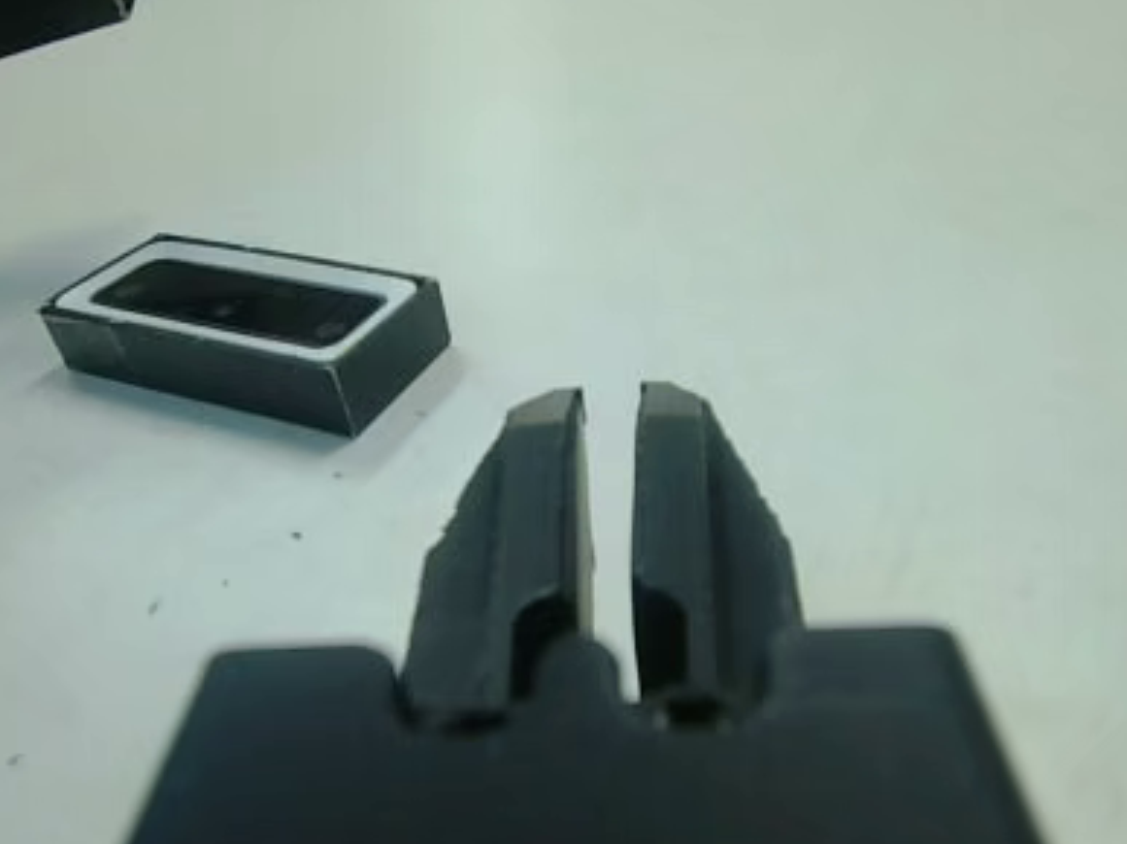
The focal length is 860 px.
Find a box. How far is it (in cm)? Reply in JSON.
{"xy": [307, 341], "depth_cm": 22.2}
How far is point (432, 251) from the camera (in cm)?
30.8
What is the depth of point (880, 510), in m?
0.193
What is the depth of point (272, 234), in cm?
33.1
